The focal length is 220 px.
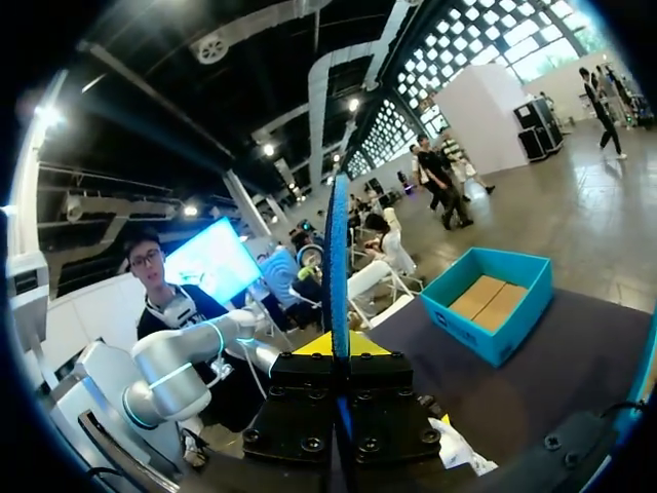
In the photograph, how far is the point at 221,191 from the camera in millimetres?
5845

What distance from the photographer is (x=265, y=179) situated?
6.660m

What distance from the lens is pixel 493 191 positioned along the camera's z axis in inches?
144.44

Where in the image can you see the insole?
[338, 258]

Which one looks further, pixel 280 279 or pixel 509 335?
pixel 280 279

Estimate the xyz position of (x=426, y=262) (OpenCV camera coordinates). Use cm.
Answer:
(123.9, 14.7, 304.9)

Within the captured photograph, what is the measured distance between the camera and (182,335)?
35.2cm

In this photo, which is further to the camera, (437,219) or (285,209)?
(285,209)

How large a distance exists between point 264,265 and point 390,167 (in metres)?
5.530

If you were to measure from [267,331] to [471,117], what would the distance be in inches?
274.41

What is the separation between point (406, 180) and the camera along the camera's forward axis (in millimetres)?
6801

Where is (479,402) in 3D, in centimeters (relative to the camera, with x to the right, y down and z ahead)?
(32.8, 35.9, 34.6)

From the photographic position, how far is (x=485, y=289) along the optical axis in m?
0.682

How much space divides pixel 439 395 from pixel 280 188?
7268mm

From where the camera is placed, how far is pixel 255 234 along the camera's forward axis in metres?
6.021

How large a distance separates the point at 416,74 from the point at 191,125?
246.94 inches

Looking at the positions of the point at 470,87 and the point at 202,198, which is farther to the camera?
the point at 202,198

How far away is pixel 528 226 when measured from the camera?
1995 mm
